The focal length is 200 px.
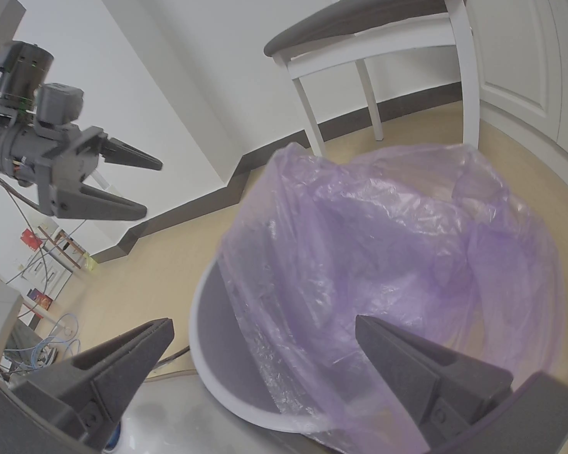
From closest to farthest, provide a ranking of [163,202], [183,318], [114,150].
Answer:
[114,150] < [183,318] < [163,202]

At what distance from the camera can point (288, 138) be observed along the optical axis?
34.99 inches

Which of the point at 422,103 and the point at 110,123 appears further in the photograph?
the point at 422,103

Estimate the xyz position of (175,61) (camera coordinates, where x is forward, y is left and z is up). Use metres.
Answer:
(0.590, 0.430, 0.687)

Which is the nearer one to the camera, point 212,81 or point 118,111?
point 118,111

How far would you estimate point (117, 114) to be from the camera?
544 mm

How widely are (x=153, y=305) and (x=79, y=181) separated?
66.1 centimetres

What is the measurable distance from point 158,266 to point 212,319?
2.478 feet

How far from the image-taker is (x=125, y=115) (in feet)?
1.808

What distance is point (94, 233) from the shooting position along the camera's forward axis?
89.3 cm

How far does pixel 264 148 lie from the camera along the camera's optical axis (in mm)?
927

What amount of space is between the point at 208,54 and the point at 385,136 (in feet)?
2.626

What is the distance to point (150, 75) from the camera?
18.47 inches

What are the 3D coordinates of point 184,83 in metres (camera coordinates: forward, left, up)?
(0.630, 0.389, 0.587)

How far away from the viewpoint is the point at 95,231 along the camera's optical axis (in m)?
0.885

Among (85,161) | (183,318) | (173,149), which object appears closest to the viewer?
(85,161)

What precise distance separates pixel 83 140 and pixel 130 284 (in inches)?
35.49

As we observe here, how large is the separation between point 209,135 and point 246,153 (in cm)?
24.5

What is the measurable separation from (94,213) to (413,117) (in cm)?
105.7

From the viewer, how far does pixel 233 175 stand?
2.733 ft

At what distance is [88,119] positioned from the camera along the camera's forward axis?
0.535 metres

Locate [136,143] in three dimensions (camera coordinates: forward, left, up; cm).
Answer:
(63.2, 59.1, 34.0)

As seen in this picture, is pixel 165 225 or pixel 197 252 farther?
pixel 165 225
